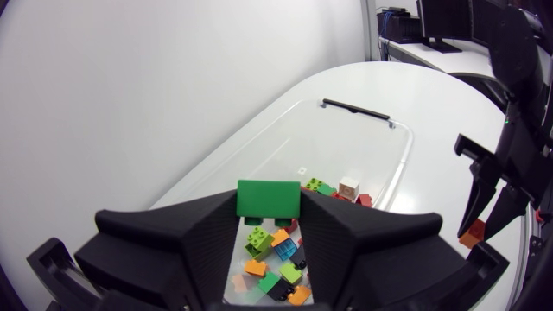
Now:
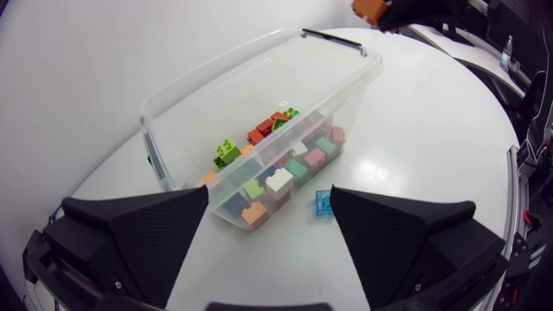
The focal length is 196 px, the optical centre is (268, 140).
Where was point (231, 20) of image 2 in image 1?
[229, 78]
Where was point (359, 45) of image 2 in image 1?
[388, 118]
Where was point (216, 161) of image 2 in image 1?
[248, 247]
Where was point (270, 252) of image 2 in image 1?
out of view
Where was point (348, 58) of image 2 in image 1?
[376, 131]
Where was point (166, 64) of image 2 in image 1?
[168, 135]
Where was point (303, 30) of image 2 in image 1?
[323, 101]
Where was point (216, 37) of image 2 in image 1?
[216, 99]
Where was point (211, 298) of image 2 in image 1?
out of view
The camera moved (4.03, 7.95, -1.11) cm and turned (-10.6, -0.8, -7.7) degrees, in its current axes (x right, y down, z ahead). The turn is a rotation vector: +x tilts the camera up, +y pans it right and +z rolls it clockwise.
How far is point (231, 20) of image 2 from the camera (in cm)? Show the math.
Match in image 1: (229, 78)
Lens distortion: too large to triangulate
Depth ≈ 52.2 cm
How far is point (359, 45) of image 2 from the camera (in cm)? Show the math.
Match in image 1: (388, 118)
Lens distortion: too large to triangulate
Depth ≈ 22.2 cm
